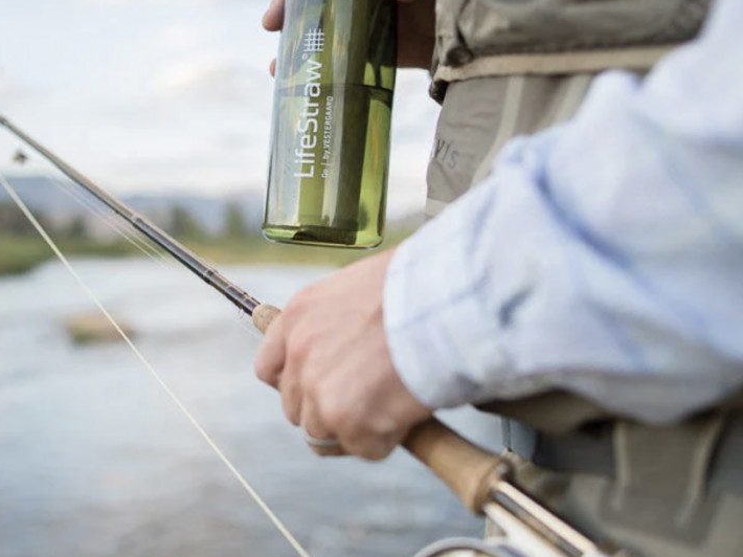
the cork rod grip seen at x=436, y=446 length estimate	15.3 centimeters.
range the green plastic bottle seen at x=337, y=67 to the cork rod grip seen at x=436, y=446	28.8 centimeters.
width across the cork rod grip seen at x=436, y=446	2.3 centimeters.
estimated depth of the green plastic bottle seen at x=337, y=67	84.1 centimeters.
